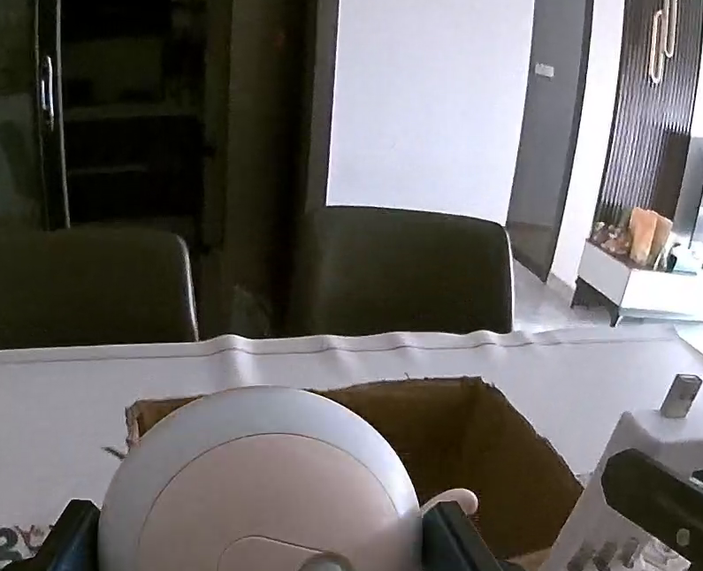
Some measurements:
Say the depth of the spot at (x=423, y=536). In feet, please. Answer in a sentence.
Answer: The camera depth at the spot at (x=423, y=536) is 0.4 ft.
What's the z-distance of the spot at (x=340, y=114) from the camera, in feet? Answer in a sentence.
Answer: The z-distance from the camera to the spot at (x=340, y=114) is 4.6 ft.
Quick sanity check: the spot at (x=226, y=67) more than 2 ft out from the camera? Reply YES or NO.
Answer: YES
